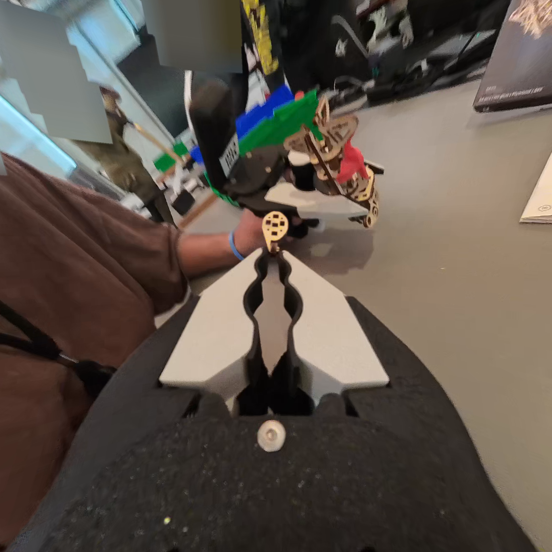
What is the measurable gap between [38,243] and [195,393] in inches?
12.67

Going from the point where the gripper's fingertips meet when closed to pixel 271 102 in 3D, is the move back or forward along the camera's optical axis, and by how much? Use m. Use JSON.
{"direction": "forward", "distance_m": 0.676}

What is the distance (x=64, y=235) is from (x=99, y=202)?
11.2cm

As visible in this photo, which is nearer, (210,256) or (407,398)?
(407,398)

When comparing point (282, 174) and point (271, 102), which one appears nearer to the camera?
point (282, 174)

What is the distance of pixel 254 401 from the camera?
0.208m

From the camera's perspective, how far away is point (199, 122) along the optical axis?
8.07 inches

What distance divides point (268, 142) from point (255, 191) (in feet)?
1.055

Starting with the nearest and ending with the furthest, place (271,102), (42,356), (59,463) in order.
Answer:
(59,463) → (42,356) → (271,102)

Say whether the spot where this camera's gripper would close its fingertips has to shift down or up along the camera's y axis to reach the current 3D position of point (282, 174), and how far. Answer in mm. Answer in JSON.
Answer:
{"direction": "up", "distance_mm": 105}

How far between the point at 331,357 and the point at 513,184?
0.891 ft

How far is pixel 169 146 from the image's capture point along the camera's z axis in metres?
4.461

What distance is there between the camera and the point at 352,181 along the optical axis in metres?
0.214

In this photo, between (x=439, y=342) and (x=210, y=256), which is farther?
(x=210, y=256)

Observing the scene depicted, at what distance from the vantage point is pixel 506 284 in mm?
166

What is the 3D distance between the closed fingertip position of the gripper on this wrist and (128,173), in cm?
230.4

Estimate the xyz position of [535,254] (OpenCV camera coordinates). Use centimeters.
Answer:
(18.8, -1.5, 16.7)

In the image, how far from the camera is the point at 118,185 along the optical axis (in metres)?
1.956

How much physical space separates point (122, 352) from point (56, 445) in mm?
103

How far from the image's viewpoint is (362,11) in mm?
1958

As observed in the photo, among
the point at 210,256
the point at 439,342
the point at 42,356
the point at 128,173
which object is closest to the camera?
the point at 439,342

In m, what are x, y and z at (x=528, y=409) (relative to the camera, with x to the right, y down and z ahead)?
(0.134, 0.071, 0.123)

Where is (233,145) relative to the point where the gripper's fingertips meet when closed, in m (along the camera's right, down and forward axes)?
(-0.045, -0.126, 0.100)

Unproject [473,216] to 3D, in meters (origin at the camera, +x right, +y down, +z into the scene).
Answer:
(0.184, -0.055, 0.215)

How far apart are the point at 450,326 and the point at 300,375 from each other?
15.4 cm

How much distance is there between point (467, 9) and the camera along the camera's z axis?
120.7 centimetres

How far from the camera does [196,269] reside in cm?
43.3
